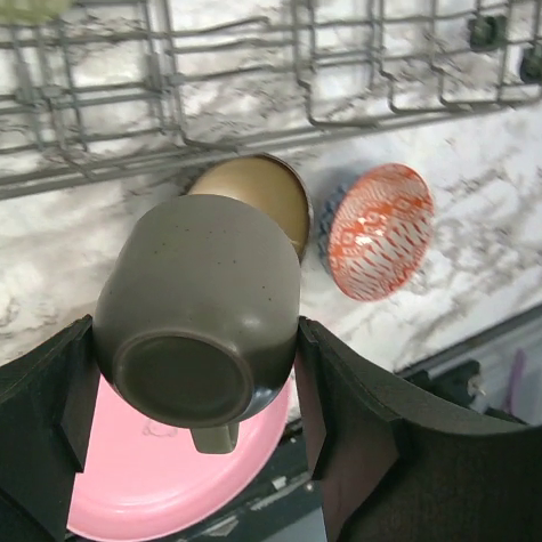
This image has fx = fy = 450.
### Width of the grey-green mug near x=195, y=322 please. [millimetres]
Roughly 58 mm.

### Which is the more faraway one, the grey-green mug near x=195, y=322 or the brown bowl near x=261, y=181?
The brown bowl.

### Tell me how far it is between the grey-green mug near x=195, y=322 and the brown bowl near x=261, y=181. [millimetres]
Roughly 236 mm.

